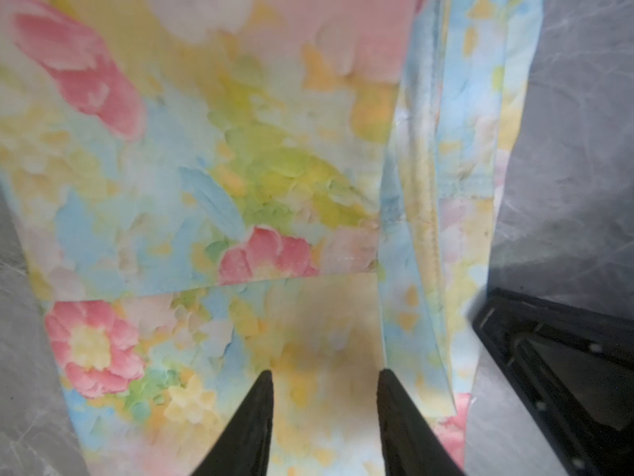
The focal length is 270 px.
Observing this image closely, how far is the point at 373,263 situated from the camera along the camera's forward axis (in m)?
0.103

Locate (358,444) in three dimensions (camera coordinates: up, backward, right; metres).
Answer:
(-0.078, -0.109, 0.017)

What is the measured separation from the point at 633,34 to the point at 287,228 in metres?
0.149

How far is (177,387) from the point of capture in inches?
4.61

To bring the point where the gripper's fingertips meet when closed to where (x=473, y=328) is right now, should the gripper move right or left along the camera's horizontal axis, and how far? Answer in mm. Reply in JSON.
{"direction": "right", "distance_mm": 59}

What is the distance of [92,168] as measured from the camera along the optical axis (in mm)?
105

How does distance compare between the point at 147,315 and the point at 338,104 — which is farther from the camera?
the point at 147,315

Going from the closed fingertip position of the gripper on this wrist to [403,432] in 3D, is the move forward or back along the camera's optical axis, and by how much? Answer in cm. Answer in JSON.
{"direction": "back", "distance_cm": 2.8}

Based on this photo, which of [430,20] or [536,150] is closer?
[430,20]

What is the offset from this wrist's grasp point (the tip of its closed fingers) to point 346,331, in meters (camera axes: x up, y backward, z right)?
(0.015, -0.011, 0.009)

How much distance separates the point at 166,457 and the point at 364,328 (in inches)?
4.37

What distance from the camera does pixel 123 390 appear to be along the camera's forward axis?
0.122 meters

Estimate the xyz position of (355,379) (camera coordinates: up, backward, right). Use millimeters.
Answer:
(-53, -107, 16)

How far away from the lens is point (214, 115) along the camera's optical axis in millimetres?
98

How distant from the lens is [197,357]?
0.114 meters

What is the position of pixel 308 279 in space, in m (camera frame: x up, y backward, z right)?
(-0.015, -0.105, -0.003)

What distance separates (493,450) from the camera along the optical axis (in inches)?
4.98

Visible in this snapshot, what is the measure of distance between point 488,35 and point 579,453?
5.07 inches

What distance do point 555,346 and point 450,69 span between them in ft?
0.306

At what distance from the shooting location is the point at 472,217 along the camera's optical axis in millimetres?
100

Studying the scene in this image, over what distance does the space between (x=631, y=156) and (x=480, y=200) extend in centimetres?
6.5

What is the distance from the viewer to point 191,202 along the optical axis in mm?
105

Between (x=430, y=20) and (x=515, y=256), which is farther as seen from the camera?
(x=515, y=256)

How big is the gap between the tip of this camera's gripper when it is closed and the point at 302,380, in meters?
0.017

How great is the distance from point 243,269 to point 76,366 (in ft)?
0.298
